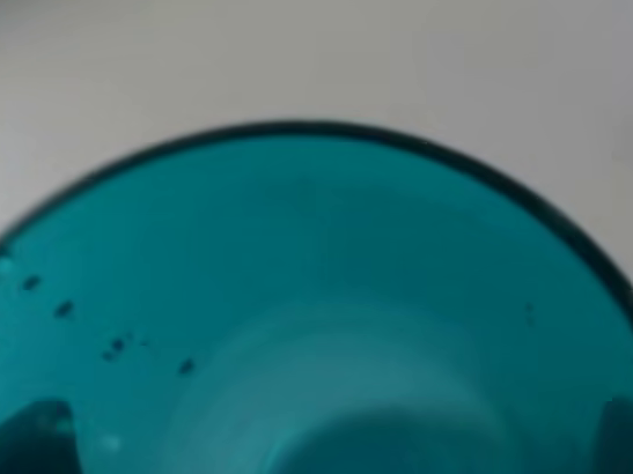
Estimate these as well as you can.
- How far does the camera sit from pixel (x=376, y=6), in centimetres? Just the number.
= 22.8
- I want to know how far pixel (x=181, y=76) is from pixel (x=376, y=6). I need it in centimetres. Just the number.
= 6.7
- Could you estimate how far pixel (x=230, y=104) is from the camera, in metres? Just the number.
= 0.215
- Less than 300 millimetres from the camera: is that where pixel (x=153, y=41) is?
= Yes
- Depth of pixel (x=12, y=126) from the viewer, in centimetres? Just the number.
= 21.7
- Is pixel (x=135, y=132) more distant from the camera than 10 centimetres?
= Yes
